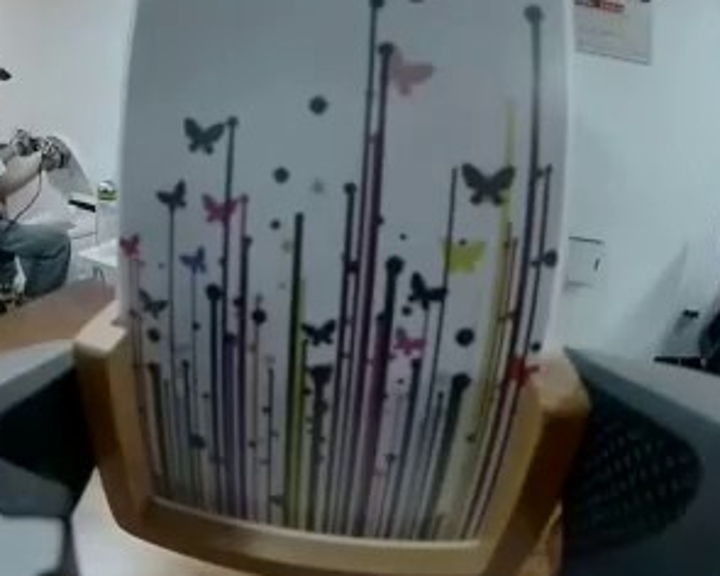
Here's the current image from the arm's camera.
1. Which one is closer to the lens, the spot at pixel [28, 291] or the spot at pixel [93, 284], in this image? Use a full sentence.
Looking at the spot at pixel [28, 291] and the spot at pixel [93, 284], what sits nearer the lens is the spot at pixel [93, 284].
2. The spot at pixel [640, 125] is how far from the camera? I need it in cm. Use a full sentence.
Judging by eye, the spot at pixel [640, 125] is 136 cm from the camera.
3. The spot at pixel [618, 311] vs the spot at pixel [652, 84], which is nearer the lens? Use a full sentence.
Between the spot at pixel [618, 311] and the spot at pixel [652, 84], the one closer to the camera is the spot at pixel [652, 84].
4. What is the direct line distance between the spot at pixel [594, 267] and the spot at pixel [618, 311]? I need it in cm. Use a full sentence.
The distance separating the spot at pixel [594, 267] and the spot at pixel [618, 311] is roughly 29 cm.
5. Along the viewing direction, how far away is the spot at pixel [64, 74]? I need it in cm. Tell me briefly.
The depth of the spot at pixel [64, 74] is 174 cm.
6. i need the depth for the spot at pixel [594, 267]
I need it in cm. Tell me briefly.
The spot at pixel [594, 267] sits 162 cm from the camera.
